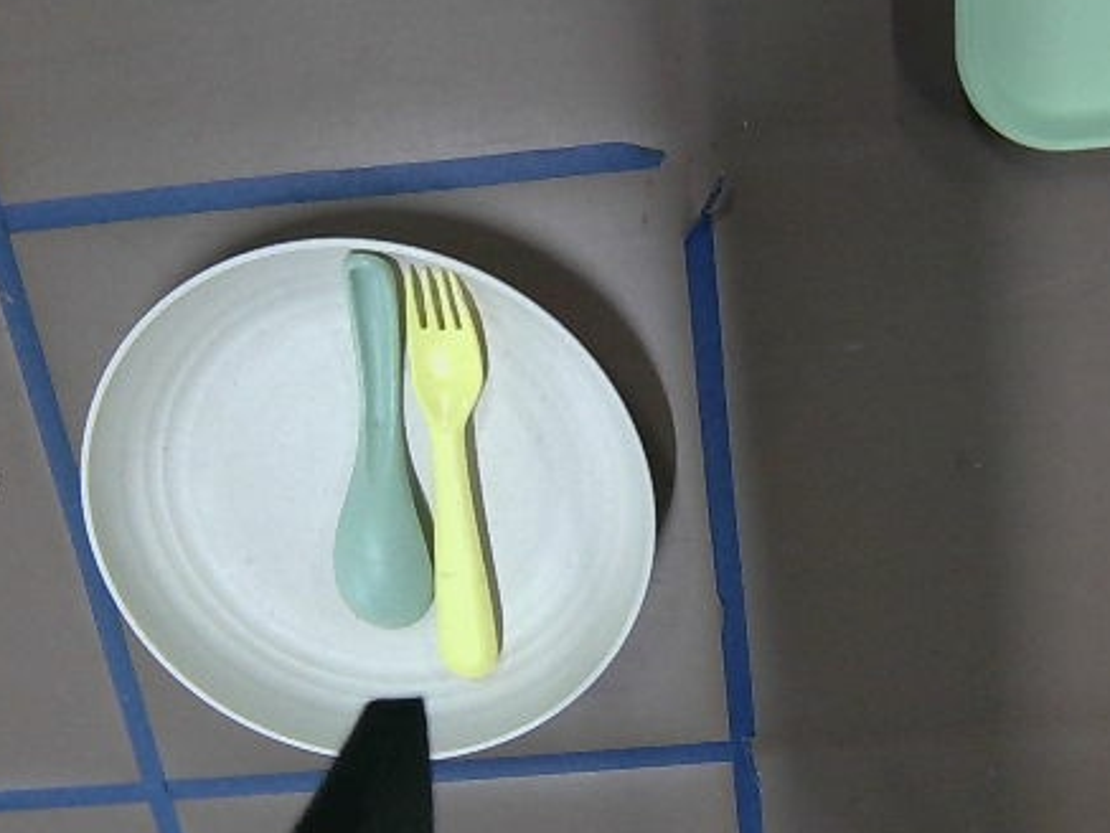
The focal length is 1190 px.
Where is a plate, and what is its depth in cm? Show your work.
Location: (217, 458)
Edges: (81, 490), (652, 503)
Size in pixels = sqrt((652 - 81)**2 + (503 - 490)**2) = 571 px
Physical size ~ 21.2 cm
Distance = focal length * physical size / size in pixels = 1190 * 21.2 / 571 = 44.2 cm
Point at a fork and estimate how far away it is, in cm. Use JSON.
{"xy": [443, 333], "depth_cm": 42.4}
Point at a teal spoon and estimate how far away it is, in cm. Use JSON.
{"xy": [382, 547], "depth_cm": 45.0}
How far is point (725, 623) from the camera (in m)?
0.472
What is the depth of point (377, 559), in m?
0.451
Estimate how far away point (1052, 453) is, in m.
0.446
